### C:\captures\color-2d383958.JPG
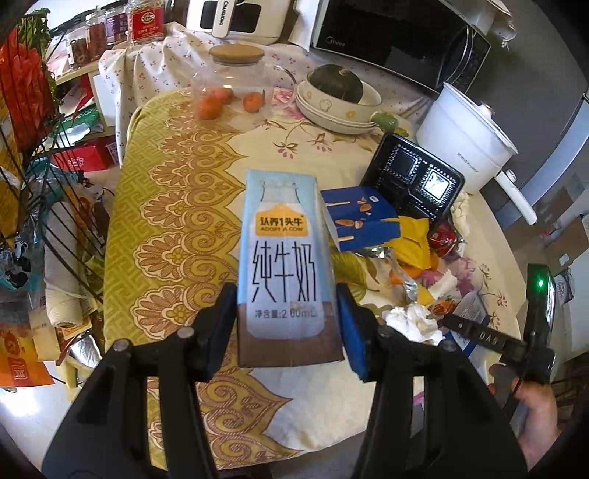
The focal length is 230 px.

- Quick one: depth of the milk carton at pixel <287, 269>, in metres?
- 0.103 m or so.
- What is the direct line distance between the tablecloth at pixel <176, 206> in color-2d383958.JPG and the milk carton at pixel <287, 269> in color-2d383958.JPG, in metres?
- 0.186 m or so.
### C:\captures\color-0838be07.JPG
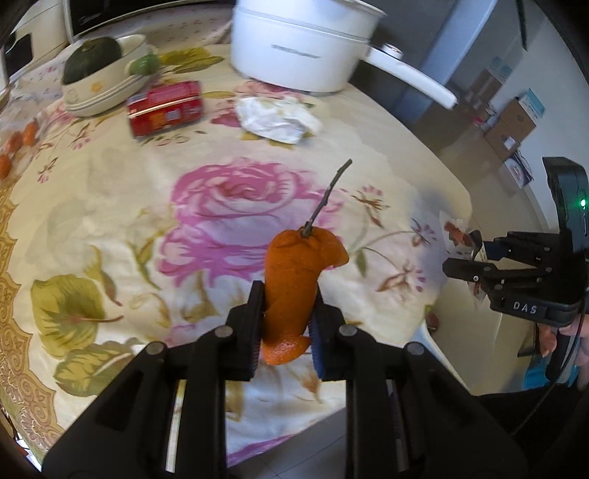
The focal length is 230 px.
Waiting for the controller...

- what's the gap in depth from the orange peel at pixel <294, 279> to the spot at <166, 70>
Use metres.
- Roughly 0.180 m farther from the camera.
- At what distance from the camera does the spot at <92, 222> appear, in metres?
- 0.157 m, roughly.
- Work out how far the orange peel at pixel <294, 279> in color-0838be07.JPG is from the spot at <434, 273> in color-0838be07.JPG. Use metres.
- I get 0.195 m.
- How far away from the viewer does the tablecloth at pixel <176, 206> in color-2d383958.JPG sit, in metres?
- That's 0.235 m.
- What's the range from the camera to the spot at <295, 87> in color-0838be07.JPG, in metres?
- Somewhere near 0.282 m.
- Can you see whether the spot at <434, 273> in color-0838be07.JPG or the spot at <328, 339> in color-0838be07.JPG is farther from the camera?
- Looks like the spot at <434, 273> in color-0838be07.JPG.
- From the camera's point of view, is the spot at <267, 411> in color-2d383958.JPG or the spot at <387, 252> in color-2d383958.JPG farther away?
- The spot at <387, 252> in color-2d383958.JPG sits farther back.
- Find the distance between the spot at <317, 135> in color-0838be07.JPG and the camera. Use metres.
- Around 0.261 m.
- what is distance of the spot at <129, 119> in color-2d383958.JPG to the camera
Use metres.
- The camera is 0.382 m from the spot at <129, 119> in color-2d383958.JPG.
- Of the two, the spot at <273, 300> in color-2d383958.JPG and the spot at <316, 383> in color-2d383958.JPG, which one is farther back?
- The farther one is the spot at <316, 383> in color-2d383958.JPG.
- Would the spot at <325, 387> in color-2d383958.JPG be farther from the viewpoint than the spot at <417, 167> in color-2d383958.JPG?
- No
